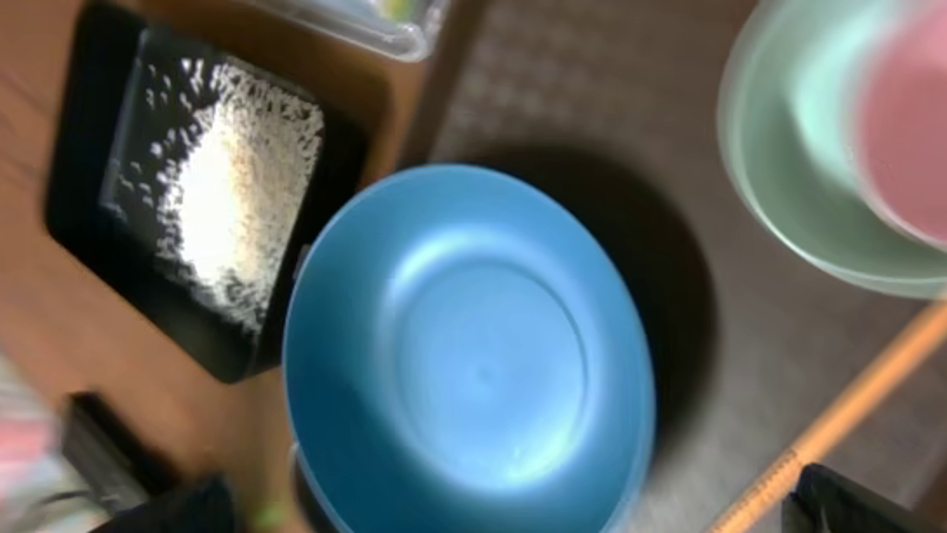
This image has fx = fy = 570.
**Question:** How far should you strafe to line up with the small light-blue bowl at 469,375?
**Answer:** 1.9 centimetres to the left

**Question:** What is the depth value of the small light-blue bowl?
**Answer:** 31.0 centimetres

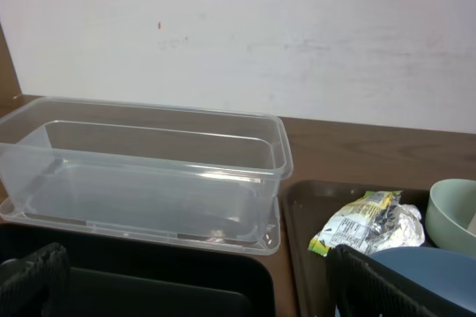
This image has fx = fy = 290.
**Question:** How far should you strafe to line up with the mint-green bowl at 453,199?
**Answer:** 31.1 centimetres to the right

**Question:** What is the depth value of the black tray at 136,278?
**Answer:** 27.5 centimetres

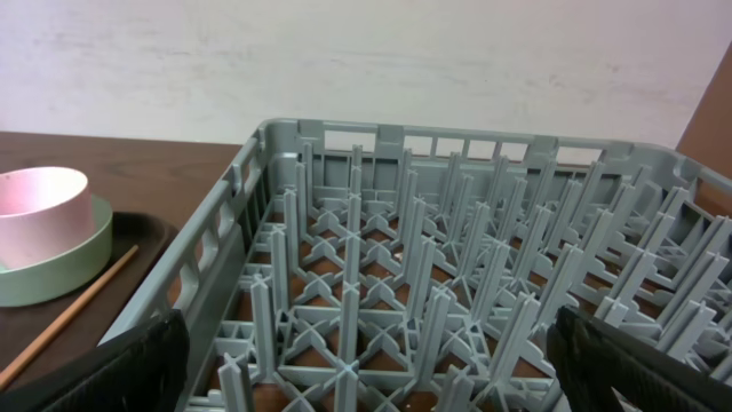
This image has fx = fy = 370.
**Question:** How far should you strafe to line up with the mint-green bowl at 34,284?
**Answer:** 24.9 centimetres to the left

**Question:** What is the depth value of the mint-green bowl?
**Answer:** 27.8 centimetres

